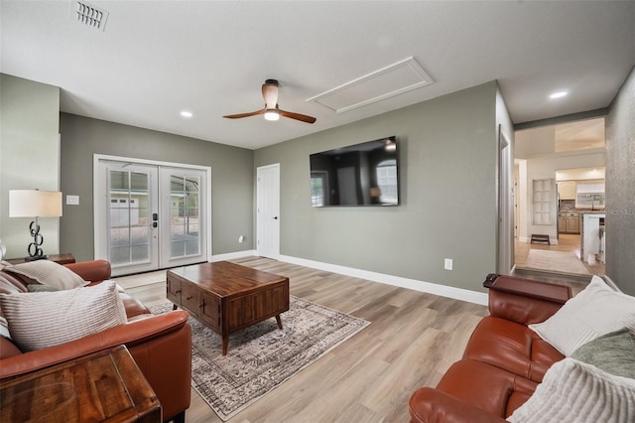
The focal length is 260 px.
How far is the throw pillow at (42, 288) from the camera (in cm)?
146.3
